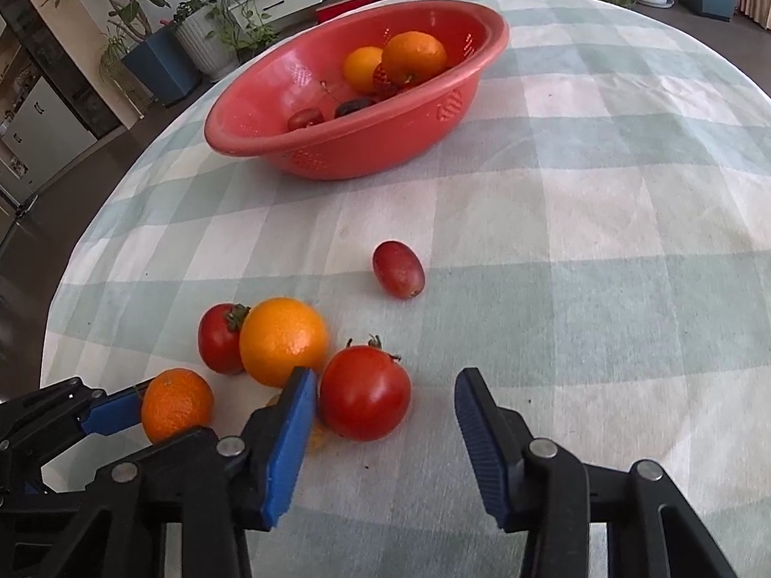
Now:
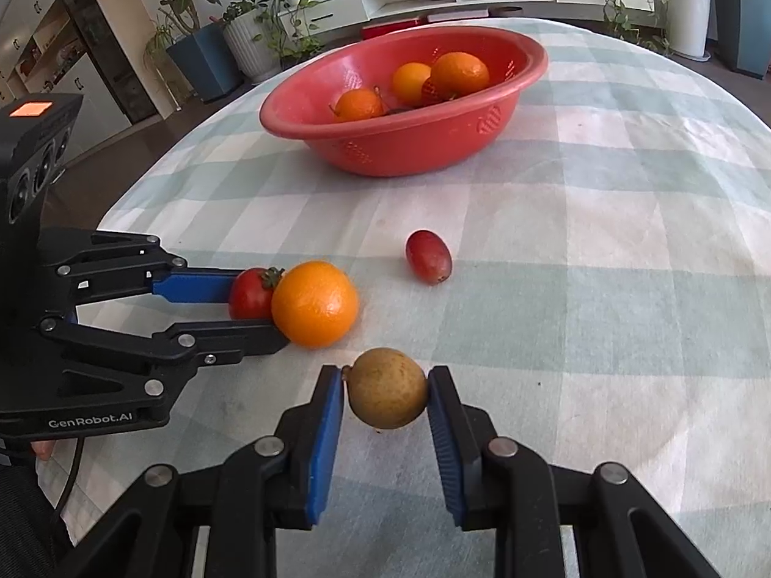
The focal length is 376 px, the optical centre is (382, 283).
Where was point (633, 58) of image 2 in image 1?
[598, 15]
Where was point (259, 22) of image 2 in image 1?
[211, 19]
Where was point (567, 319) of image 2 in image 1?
[554, 325]
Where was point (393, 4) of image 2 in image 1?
out of view
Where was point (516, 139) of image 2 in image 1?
[482, 118]
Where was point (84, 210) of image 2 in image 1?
[63, 232]
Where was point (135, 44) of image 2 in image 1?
[89, 59]
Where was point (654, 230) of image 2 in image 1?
[641, 210]
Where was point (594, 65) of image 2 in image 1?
[558, 26]
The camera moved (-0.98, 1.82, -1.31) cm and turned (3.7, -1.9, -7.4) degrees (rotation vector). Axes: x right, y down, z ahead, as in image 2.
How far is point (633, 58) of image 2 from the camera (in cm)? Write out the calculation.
In image 1: (598, 15)
Lens distortion: too large to triangulate
Estimated depth ≈ 27.7 cm
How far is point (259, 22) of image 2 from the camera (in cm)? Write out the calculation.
In image 1: (211, 19)
Lens distortion: too large to triangulate
Estimated depth ≈ 176.3 cm
